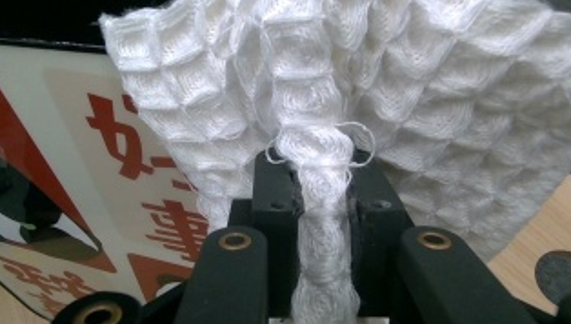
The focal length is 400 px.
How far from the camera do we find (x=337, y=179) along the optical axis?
85mm

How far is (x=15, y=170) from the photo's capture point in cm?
17.9

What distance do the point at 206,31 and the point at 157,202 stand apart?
0.321ft

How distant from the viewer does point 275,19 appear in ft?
0.255

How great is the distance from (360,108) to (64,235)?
0.195 metres

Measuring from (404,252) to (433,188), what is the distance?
0.039m

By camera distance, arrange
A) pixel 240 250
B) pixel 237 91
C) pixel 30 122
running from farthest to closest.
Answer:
1. pixel 30 122
2. pixel 237 91
3. pixel 240 250

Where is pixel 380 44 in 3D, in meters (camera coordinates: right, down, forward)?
(0.021, -0.026, 0.086)

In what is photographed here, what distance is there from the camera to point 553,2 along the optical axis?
1279 mm

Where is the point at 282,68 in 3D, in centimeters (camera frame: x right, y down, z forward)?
(-0.1, -2.0, 8.4)

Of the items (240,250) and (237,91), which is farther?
(237,91)

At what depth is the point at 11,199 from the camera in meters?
0.202

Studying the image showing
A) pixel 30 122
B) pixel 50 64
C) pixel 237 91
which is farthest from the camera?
pixel 30 122

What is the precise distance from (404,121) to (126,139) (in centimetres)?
9.7

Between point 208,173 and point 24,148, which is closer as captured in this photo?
point 208,173

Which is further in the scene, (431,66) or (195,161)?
(195,161)

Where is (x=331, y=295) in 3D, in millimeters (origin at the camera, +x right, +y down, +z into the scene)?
(9, 27, 79)

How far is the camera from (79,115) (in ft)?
0.454

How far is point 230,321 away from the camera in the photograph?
53 millimetres

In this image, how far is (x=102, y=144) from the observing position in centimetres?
14.7

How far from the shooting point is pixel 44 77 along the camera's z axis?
129mm

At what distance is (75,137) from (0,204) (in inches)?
4.03

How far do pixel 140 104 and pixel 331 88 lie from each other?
0.047m
